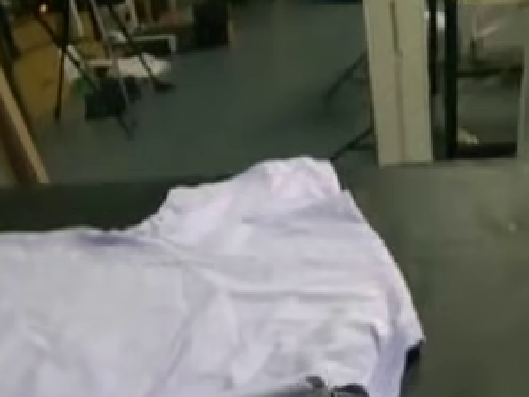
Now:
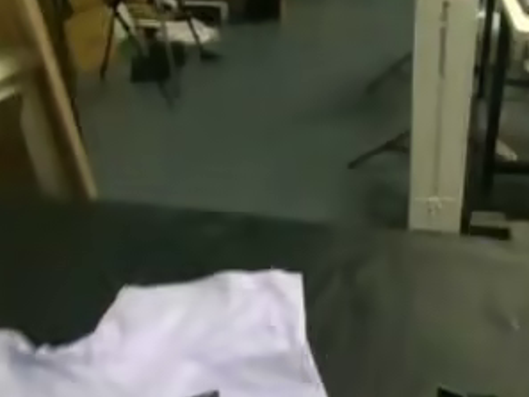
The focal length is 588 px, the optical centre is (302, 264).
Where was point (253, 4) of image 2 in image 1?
[201, 31]
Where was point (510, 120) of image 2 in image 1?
[466, 109]
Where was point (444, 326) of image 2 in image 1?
[438, 238]
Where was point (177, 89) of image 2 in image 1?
[134, 120]
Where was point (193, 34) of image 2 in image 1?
[144, 67]
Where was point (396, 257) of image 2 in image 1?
[378, 188]
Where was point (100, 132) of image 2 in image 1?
[61, 170]
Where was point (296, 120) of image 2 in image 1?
[257, 134]
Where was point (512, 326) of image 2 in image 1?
[507, 229]
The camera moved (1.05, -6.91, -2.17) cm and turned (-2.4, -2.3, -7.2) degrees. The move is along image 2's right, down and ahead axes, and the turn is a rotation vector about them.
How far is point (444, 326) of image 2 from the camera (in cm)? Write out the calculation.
Match in image 1: (438, 238)
Lens distortion: small
With the camera's turn undone = (438, 238) rotated by (2.4, 2.3, 7.2) degrees = (467, 232)
Parallax in y = 232 - 326 = -94 px
Pixels from centre = 232 - 264 = -32 px
Depth = (focal length * move down - pixels from centre * move ahead) / parallax = (588 * (-6.91) - (-32) * (-2.17)) / (-94) = (-4063.08 - 69.44) / (-94) = -4132.52 / (-94) = 44.0 cm
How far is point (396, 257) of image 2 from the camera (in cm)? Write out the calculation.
Match in image 1: (378, 188)
Lens distortion: small
With the camera's turn undone = (378, 188) rotated by (2.4, 2.3, 7.2) degrees = (413, 174)
Parallax in y = 174 - 257 = -83 px
Pixels from centre = 174 - 264 = -90 px
Depth = (focal length * move down - pixels from centre * move ahead) / parallax = (588 * (-6.91) - (-90) * (-2.17)) / (-83) = (-4063.08 - 195.3) / (-83) = -4258.38 / (-83) = 51.3 cm
